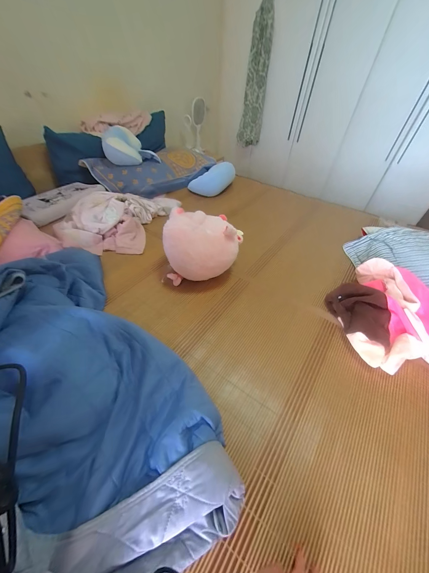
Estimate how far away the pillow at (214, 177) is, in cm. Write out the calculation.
Edges: (190, 191), (231, 163)
Actual span ≈ 32.3 cm
Span in pixels = √((231 − 190)² + (191 − 163)²) = 50 px
Focal length ≈ 220 px
Distance from the camera = focal length × actual span ÷ span in pixels = 220 × 32.3 ÷ 50 = 142.1 cm
